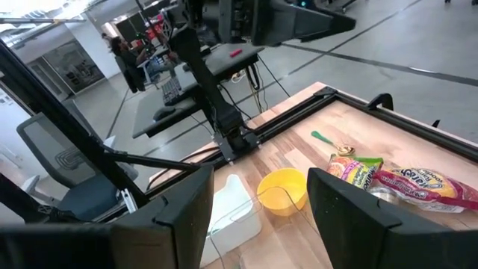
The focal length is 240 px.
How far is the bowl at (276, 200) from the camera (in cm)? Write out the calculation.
True span ≈ 11.4 cm
Edge pixels: (281, 169), (281, 215)
Apparent span = 215 - 169 = 46 px
Depth = focal length · true span / apparent span = 240 · 11.4 / 46 = 59.5 cm
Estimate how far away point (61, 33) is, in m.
4.921
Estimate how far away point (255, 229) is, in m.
0.528
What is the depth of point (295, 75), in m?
3.220
